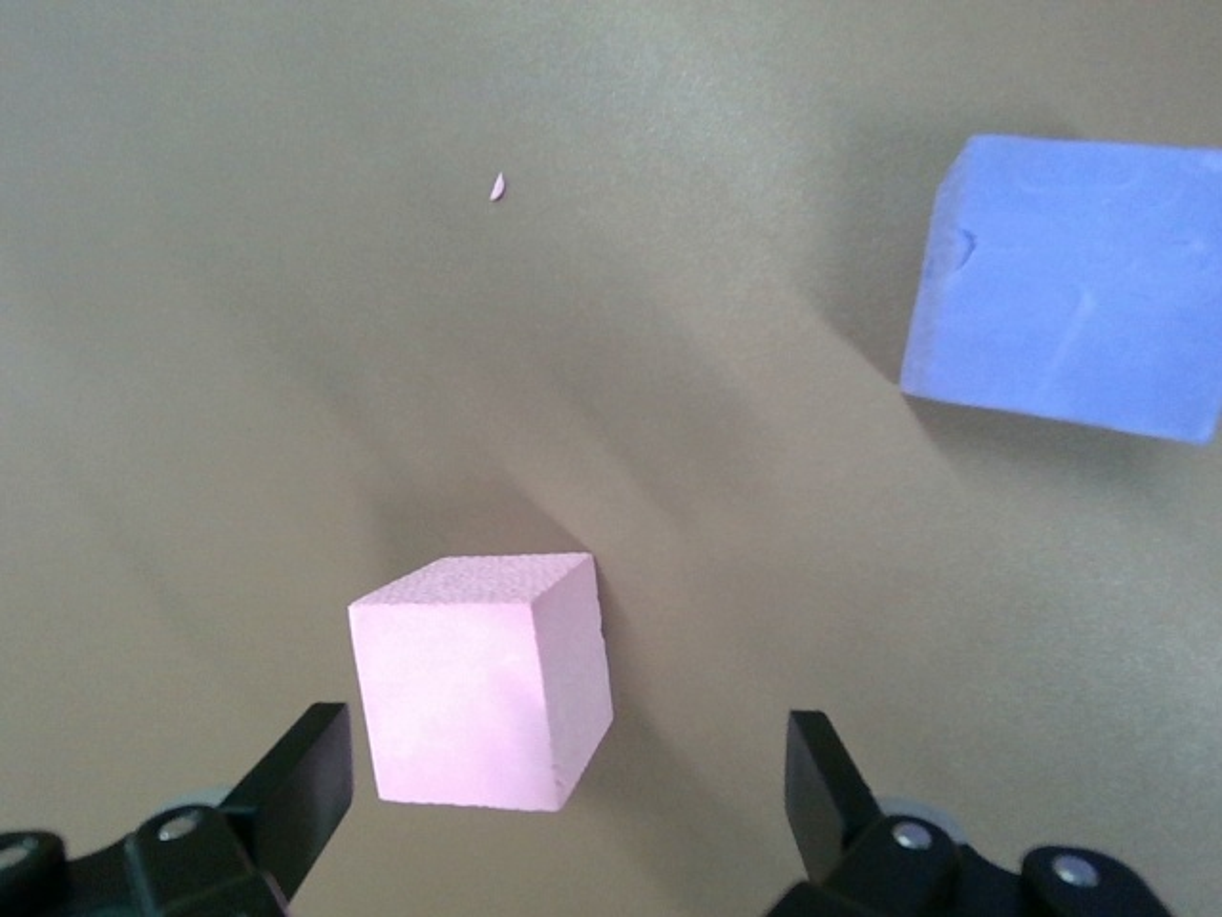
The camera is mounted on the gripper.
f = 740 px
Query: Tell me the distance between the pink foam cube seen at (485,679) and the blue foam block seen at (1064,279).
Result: About 17.5 cm.
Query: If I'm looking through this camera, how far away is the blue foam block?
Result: About 15.8 cm.
